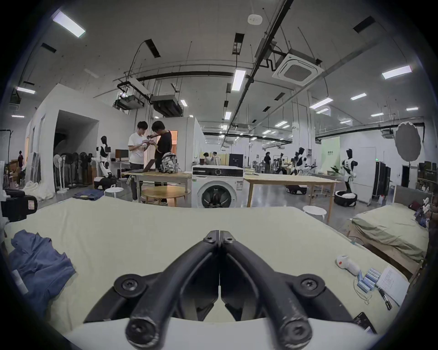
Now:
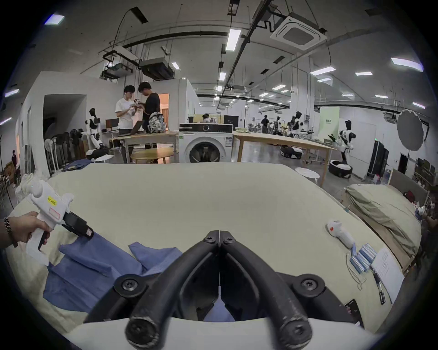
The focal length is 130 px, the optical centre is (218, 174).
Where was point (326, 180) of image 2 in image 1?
[333, 212]
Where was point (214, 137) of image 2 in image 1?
[225, 181]
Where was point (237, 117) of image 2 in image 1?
[242, 155]
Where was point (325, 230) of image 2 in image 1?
[334, 264]
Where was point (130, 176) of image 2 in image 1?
[149, 218]
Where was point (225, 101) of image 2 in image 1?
[229, 139]
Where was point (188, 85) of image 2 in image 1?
[195, 123]
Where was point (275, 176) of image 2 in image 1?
[286, 220]
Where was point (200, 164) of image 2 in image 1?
[214, 209]
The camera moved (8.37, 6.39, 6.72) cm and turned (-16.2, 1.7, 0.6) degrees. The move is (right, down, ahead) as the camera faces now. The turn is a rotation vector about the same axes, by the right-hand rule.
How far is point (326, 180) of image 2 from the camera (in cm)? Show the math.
Same point in image 1: (333, 212)
Lens distortion: too large to triangulate
Estimated depth ≈ 228.4 cm
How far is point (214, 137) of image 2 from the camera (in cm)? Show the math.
Same point in image 1: (225, 181)
Lens distortion: small
With the camera's turn undone = (225, 181) rotated by (16.2, -1.7, -0.6) degrees = (221, 144)
Parallax in x = 221 − 214 = 7 px, too small to triangulate
Estimated depth ≈ 135.4 cm
